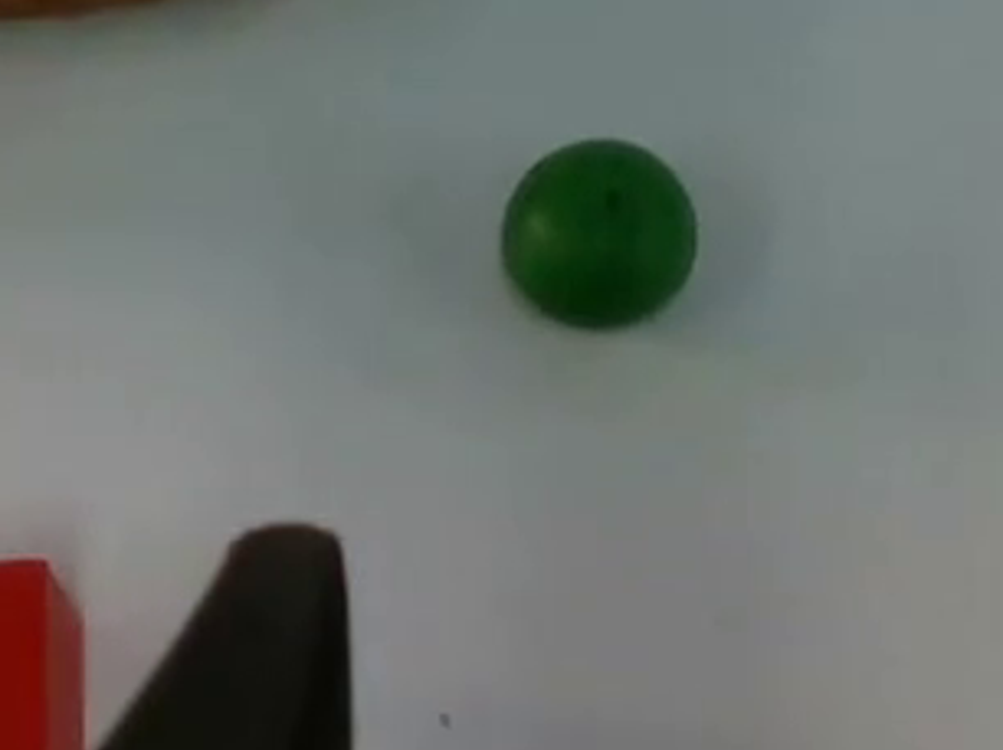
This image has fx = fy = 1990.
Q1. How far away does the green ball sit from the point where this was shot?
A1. about 44.2 cm

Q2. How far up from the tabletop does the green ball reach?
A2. about 3.6 cm

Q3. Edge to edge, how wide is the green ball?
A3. about 4.4 cm

